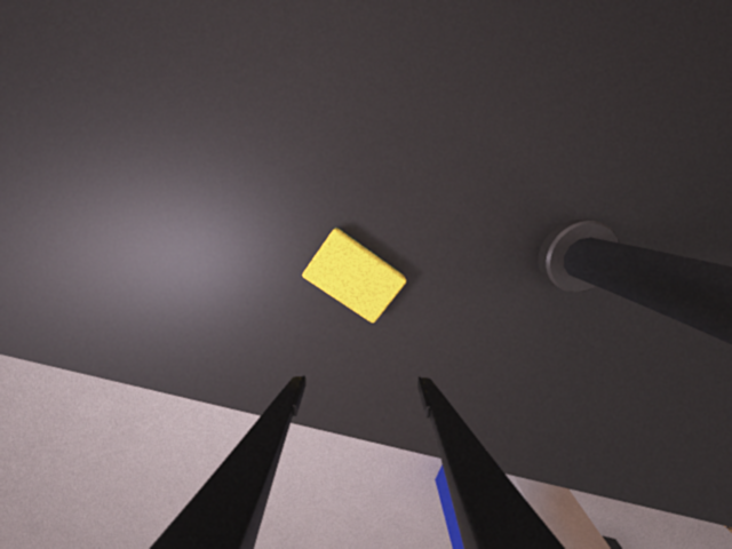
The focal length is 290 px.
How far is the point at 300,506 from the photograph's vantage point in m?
1.723

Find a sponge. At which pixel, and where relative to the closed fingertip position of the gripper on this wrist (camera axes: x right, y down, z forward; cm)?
(355, 276), offset (-1.1, -6.2, 17.7)

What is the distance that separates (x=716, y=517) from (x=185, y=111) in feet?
3.330

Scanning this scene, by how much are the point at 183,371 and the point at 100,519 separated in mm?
2267

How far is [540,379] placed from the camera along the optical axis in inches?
16.76

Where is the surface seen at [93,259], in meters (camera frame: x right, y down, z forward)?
(-0.343, -0.019, 0.370)

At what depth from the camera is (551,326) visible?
15.89 inches

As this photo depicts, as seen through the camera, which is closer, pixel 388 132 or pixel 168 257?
pixel 388 132

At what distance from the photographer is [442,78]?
322 millimetres

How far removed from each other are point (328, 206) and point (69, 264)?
1.106 ft

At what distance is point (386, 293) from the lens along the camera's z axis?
36.0 centimetres

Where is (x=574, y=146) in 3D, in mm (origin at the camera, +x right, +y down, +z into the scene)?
(243, -149, 343)

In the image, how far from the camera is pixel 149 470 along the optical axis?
163.8 centimetres

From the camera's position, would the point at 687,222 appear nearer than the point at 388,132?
No

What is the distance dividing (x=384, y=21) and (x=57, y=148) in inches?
15.39

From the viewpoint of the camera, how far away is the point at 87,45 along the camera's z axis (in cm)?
30.9

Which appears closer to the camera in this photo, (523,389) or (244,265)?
(244,265)

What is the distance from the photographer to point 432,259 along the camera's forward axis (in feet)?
1.234
